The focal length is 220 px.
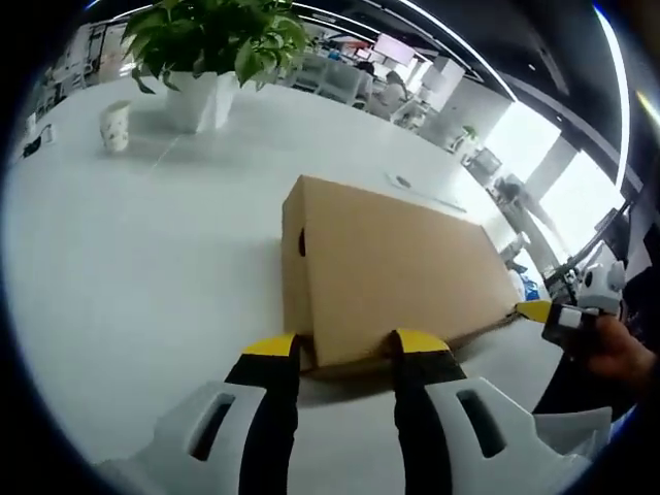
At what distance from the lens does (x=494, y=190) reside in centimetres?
366.5

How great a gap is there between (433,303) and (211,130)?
46.0cm

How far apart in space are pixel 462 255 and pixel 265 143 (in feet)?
1.24

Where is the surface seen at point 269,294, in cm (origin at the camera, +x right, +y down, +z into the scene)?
(-6.8, 5.3, 20.1)

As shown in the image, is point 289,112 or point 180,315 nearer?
point 180,315

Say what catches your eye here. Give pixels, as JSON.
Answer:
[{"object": "white table", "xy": [144, 268]}]

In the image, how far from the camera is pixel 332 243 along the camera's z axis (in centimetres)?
14.3

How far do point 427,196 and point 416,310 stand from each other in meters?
0.43

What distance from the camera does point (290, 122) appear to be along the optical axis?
19.12 inches

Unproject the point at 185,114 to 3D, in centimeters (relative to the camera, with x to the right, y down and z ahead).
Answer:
(-28.4, -23.0, 27.8)

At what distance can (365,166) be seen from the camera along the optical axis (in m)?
0.47

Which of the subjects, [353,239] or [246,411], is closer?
[246,411]

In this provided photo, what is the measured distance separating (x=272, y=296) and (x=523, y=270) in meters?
0.53

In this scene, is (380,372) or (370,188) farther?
(370,188)

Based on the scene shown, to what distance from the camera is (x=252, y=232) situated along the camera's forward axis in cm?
23.9

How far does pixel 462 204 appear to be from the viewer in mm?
594

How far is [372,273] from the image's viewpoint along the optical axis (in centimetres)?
14.1

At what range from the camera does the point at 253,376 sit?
0.07m
